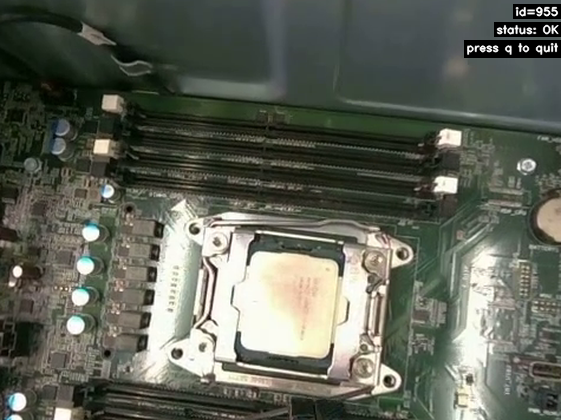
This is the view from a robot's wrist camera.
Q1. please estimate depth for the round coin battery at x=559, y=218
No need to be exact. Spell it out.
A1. Twenty-one centimetres.

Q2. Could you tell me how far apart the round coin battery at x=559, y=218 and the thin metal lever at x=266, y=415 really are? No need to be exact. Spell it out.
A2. Sixteen centimetres.

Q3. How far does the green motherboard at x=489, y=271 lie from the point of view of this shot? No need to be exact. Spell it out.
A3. Twenty-one centimetres.

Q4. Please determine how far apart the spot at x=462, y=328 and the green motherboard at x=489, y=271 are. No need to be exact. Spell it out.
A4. Three centimetres.

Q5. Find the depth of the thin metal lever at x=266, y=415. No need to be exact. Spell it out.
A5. Twenty centimetres.

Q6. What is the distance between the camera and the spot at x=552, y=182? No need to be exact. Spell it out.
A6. Twenty-one centimetres.

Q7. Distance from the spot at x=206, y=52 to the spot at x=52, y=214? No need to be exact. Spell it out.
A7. Eleven centimetres.

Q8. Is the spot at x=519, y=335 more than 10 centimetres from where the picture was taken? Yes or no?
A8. Yes.

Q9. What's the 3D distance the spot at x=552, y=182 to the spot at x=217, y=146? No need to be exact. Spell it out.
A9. Sixteen centimetres.

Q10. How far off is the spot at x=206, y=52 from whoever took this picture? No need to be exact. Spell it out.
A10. Twenty centimetres.

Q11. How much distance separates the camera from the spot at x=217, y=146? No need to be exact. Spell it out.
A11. Twenty-two centimetres.

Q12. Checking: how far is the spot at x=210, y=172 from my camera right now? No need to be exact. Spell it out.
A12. Twenty-two centimetres.

